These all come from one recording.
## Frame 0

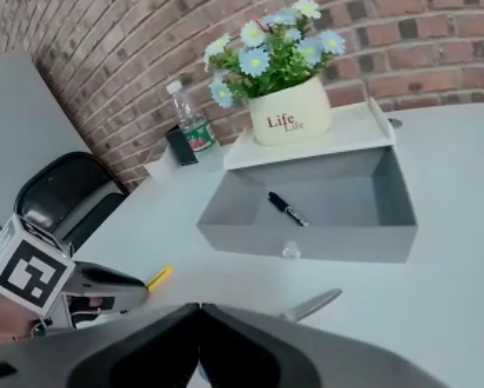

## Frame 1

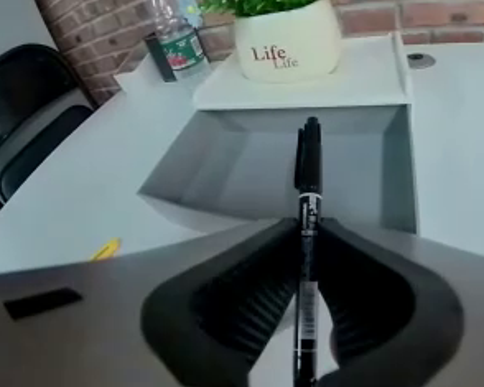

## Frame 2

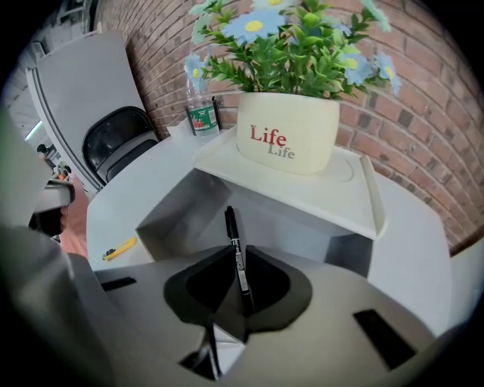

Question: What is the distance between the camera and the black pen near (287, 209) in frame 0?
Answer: 28.8 cm

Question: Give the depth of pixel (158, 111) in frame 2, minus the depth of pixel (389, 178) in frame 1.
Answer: 35.1 cm

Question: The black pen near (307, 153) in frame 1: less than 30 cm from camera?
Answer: yes

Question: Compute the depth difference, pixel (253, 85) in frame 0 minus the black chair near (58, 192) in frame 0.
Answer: -29.4 cm

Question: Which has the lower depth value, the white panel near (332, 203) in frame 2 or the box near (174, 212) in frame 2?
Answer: the white panel

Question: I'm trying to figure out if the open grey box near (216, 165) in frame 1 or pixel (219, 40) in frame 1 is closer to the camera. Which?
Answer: the open grey box near (216, 165) in frame 1

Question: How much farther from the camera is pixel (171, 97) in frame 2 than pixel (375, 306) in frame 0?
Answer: 26.3 cm

